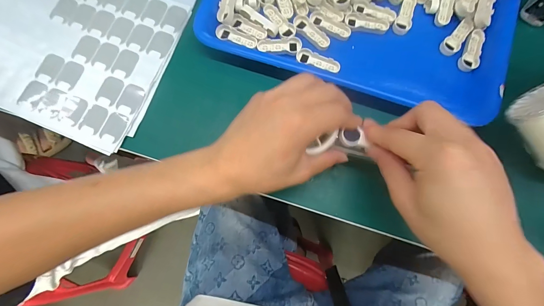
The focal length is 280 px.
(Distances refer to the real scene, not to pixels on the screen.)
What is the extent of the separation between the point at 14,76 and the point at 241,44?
10.42 inches

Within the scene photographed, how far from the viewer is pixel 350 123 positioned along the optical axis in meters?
0.235

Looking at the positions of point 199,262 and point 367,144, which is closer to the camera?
point 367,144

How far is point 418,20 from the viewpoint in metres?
0.326

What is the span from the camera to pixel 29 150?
961 mm

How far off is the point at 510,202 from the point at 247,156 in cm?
18.2

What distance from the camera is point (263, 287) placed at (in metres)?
0.442

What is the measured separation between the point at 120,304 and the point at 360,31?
3.570 ft

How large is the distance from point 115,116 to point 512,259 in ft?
1.204

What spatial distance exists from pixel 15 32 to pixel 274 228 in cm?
45.6

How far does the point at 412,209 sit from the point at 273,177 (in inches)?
4.03

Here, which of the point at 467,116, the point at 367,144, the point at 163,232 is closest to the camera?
the point at 367,144

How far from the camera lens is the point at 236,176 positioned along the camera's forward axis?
0.212 metres

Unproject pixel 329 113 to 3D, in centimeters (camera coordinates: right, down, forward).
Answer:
(4.4, -3.0, 20.9)

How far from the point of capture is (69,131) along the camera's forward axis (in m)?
0.303

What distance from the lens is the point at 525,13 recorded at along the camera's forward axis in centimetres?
32.6

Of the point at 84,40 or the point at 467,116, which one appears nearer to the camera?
the point at 467,116

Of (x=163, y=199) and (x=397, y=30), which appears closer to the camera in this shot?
(x=163, y=199)

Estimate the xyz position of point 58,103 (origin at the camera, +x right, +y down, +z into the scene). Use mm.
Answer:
(-242, -56, 312)

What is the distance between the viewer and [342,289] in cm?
47.0

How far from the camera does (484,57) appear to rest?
0.306 m

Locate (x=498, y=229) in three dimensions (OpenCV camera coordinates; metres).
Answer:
(0.140, 0.047, 0.170)

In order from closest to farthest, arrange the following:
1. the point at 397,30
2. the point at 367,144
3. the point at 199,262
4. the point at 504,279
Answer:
the point at 504,279 < the point at 367,144 < the point at 397,30 < the point at 199,262
